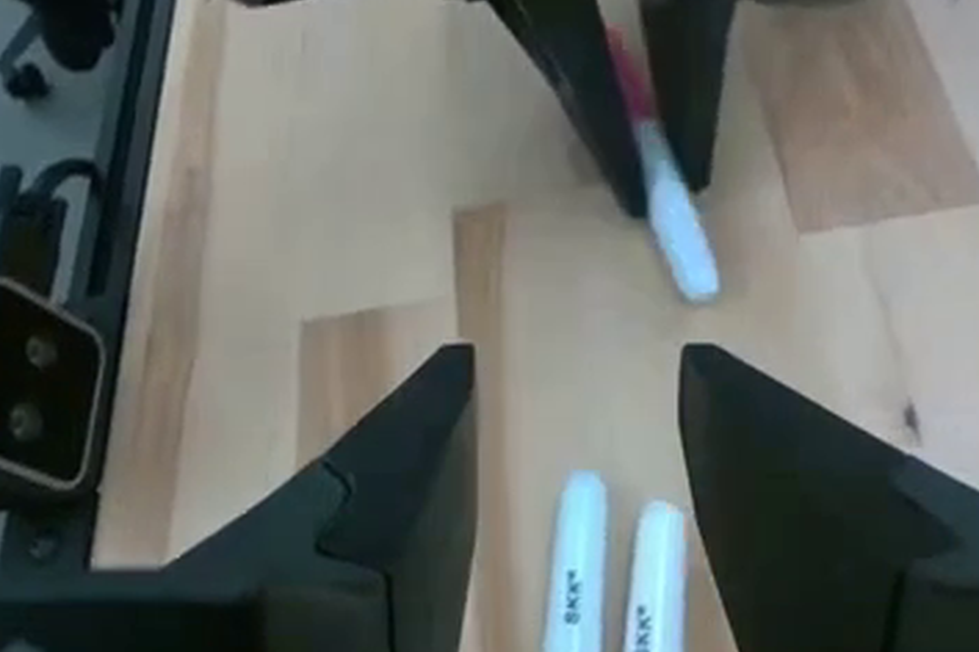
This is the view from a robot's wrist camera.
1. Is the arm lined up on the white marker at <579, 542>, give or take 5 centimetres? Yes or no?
No
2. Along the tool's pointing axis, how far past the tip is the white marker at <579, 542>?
59 millimetres
